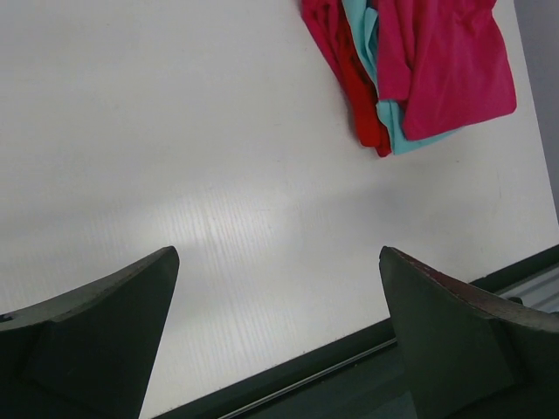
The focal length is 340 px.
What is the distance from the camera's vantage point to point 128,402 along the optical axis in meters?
0.10

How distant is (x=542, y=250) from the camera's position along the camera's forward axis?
1.926 feet

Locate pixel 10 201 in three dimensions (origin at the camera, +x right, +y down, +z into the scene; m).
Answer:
(-0.235, -0.012, 0.293)

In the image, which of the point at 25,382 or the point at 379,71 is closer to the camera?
the point at 25,382

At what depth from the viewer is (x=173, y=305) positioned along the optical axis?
0.34 meters

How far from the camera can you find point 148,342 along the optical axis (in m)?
0.12

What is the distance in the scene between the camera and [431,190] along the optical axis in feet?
1.61

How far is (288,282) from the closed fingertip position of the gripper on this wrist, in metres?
0.25

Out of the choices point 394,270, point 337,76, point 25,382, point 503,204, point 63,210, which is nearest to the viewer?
point 25,382

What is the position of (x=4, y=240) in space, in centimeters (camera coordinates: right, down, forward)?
(-23.7, 2.2, 29.0)

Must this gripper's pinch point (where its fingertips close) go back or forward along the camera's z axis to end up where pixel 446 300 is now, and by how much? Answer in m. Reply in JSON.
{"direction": "back", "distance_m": 0.060}

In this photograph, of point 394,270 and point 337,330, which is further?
point 337,330

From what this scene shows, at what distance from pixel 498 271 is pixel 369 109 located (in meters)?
0.35

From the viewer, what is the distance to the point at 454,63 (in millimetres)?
383

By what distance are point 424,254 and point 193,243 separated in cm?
31.6

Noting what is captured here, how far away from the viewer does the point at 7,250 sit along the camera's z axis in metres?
0.29

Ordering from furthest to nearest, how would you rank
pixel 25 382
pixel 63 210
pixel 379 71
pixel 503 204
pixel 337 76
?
pixel 503 204, pixel 337 76, pixel 379 71, pixel 63 210, pixel 25 382

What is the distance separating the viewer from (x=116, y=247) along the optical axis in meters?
0.32

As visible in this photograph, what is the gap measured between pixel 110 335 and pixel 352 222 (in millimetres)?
366

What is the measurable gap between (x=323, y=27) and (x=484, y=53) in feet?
0.66

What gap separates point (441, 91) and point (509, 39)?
0.34 meters

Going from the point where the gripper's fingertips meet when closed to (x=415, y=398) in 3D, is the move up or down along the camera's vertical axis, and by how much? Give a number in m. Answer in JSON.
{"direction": "down", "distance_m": 0.044}

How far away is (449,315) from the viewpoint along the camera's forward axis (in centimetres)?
8.8

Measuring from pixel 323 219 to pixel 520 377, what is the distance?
1.161 feet

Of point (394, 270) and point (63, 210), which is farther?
point (63, 210)

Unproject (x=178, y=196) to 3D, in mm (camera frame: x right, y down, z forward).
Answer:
(-105, -18, 349)

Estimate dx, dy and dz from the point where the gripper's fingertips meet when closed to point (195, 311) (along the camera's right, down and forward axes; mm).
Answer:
(-87, 81, 199)
